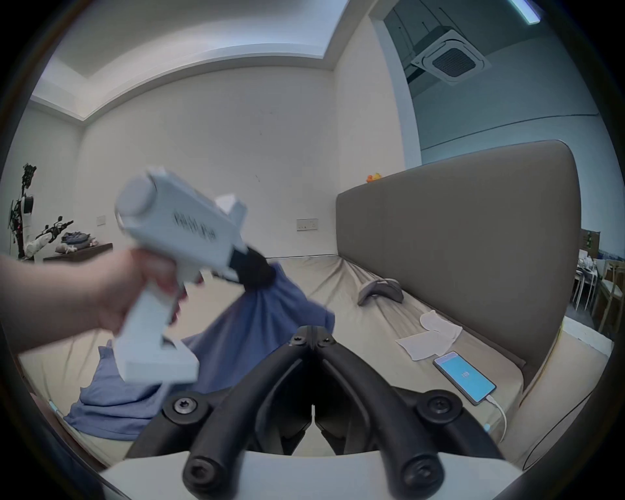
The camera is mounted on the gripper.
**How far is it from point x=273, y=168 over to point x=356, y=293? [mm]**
Estimated: 1149 millimeters.

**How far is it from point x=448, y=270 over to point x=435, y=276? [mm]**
Estimated: 61 millimeters.

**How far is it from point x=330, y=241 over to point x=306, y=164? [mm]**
Estimated: 664 millimeters.

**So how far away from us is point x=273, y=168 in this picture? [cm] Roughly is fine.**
Around 136 centimeters.

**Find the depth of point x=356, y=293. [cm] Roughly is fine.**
Point x=356, y=293 sits about 72 centimeters away.

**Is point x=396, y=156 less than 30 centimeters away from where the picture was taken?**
nope

